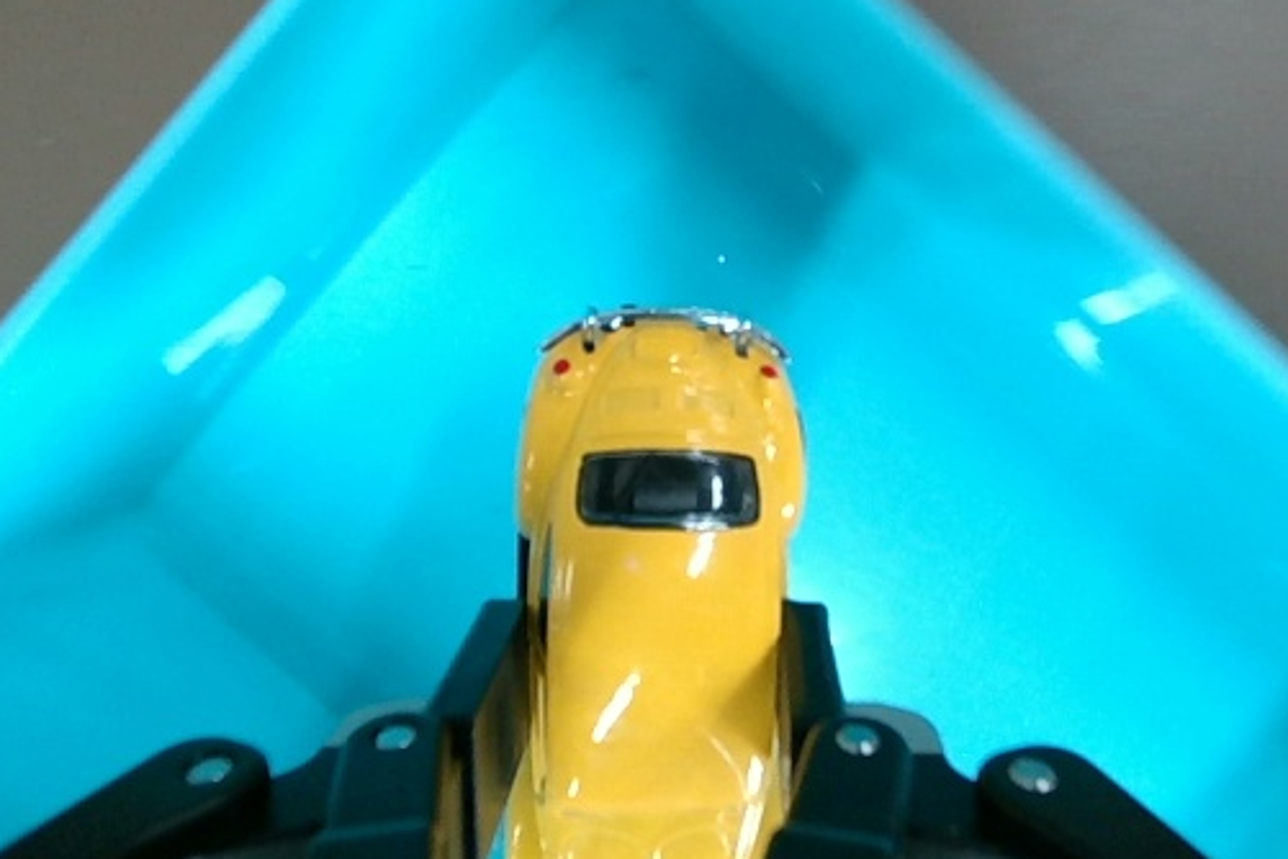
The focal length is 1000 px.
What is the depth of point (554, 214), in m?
0.278
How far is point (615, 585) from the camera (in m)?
0.145
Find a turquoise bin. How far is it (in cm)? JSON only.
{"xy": [572, 70], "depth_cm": 27.6}
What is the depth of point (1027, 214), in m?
0.209
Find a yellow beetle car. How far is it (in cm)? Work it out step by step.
Position in the image: (661, 435)
Opposite edges: (528, 607), (779, 617)
Size in pixels = √((779 − 528)² + (617 − 607)²) = 251 px
True size ≈ 3.8 cm
Depth = focal length × true size ÷ size in pixels = 1000 × 3.8 ÷ 251 = 15.1 cm
